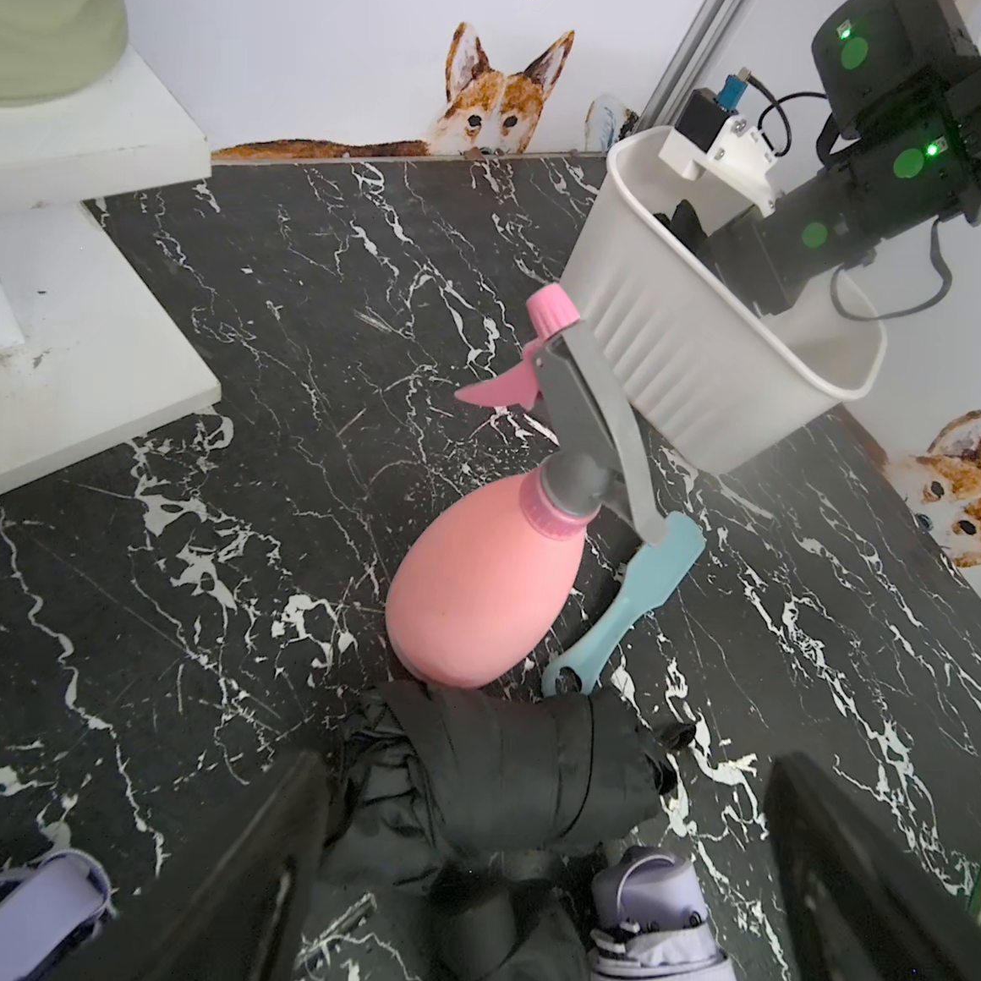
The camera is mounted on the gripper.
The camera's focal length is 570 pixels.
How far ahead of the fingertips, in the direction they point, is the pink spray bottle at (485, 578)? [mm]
130 millimetres
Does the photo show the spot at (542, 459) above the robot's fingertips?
yes
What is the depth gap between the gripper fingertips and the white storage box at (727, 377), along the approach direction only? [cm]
32.2 centimetres
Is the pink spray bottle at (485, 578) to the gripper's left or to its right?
left
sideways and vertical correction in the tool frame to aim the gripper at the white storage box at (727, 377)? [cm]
12.7 centimetres to the right, then 4.3 centimetres down
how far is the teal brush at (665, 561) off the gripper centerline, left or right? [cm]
8.0 centimetres to the right
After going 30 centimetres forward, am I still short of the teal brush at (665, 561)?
no
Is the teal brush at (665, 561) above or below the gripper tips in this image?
above
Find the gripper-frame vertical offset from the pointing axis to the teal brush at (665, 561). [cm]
14.5 centimetres down
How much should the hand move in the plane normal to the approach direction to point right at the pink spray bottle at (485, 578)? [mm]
27 millimetres to the left, then 60 millimetres down
